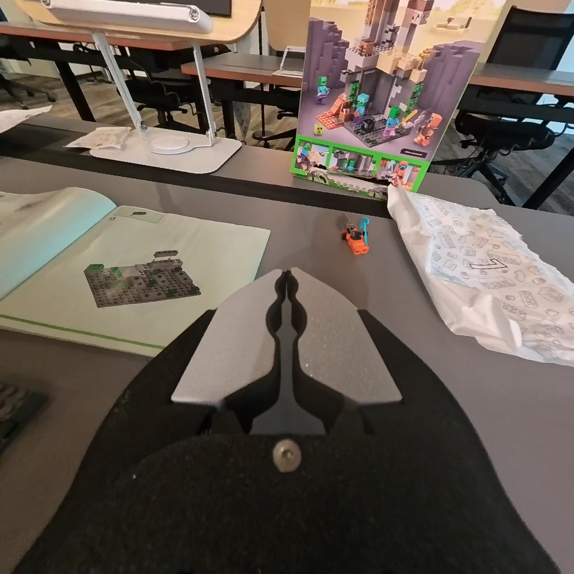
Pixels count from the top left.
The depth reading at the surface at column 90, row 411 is 6 in.
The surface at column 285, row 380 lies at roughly 7 in from the camera.
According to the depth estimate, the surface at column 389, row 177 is 13 in from the camera.
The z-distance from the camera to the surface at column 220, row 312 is 4 in.
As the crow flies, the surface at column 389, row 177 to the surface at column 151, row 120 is 135 in.
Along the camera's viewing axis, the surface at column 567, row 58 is 112 in out.
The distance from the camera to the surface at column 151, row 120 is 108 in.
